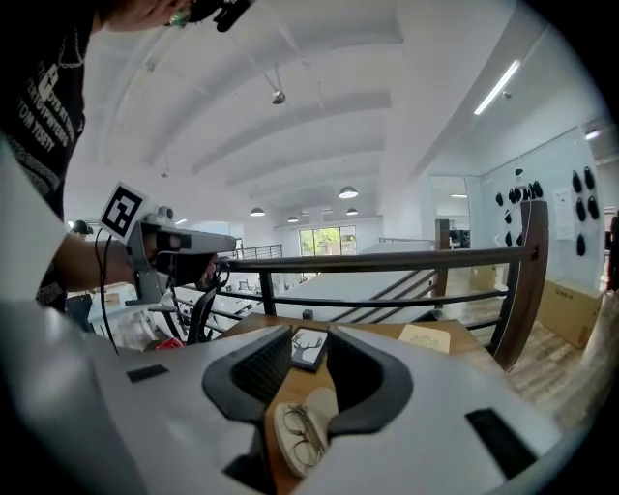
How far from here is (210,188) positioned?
4.46m

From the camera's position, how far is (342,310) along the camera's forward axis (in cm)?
213.3

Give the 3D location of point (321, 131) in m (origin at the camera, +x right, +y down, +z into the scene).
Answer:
(0.279, -2.794, 2.841)

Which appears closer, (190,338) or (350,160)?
(190,338)

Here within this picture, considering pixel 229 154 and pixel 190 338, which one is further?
pixel 229 154

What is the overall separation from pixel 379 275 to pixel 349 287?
0.46 metres

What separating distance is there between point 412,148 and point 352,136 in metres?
1.90

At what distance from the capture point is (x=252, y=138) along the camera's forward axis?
9.272 feet

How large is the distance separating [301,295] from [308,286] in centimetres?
18.8

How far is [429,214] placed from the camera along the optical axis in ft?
7.72

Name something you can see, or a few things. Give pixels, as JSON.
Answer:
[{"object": "glasses", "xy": [303, 440]}, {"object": "open case", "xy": [311, 411]}]

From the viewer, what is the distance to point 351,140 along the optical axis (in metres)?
3.16

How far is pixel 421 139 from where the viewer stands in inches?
54.05

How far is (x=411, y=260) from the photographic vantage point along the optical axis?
531 mm

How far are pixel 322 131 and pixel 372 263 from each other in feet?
11.90

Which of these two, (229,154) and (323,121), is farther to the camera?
(229,154)

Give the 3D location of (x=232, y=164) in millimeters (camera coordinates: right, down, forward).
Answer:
(-2292, -2587, 3679)

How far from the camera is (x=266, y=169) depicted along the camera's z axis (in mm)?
4208
